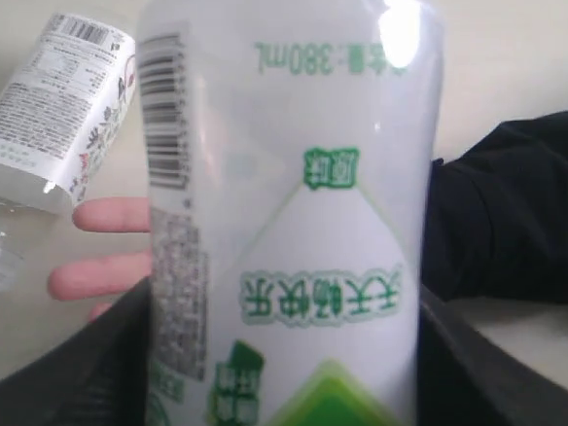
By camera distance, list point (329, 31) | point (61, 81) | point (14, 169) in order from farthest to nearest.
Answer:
point (61, 81) > point (14, 169) > point (329, 31)

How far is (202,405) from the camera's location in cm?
8.0

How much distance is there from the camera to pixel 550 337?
376 millimetres

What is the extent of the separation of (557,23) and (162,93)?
0.580 metres

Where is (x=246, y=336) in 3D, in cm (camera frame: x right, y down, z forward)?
(-0.6, 1.9, 7.6)

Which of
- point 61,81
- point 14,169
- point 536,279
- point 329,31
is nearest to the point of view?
point 329,31

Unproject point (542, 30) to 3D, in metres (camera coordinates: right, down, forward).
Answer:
(0.278, -0.196, 0.511)

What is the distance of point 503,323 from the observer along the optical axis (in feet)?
1.211

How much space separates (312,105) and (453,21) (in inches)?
18.68

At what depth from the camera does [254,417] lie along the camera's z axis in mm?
77

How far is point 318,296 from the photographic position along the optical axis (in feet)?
0.248

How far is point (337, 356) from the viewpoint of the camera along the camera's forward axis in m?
0.078

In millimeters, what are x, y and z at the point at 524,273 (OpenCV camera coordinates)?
(152, 38, 309)

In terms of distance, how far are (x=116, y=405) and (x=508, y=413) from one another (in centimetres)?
6.1

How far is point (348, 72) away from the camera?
72mm

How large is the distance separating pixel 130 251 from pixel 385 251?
261 mm

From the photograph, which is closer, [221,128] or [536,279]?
[221,128]

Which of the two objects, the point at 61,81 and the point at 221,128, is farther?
the point at 61,81

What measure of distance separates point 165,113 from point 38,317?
0.830 ft

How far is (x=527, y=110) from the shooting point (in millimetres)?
460

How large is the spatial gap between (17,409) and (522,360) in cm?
37.4

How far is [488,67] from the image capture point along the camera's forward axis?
46.8 cm
